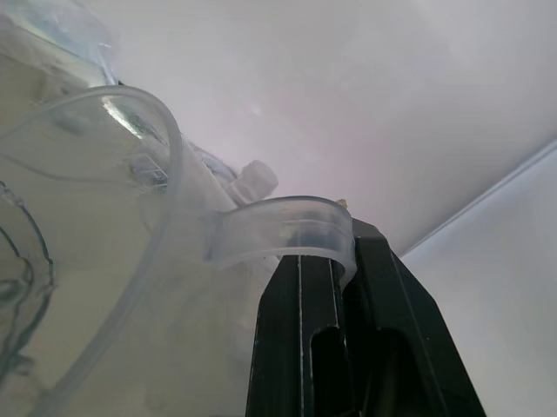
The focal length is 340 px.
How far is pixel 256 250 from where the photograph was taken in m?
0.069

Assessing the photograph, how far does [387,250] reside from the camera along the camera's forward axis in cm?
7.6

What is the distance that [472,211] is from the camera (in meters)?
0.711

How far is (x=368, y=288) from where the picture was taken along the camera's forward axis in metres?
0.067
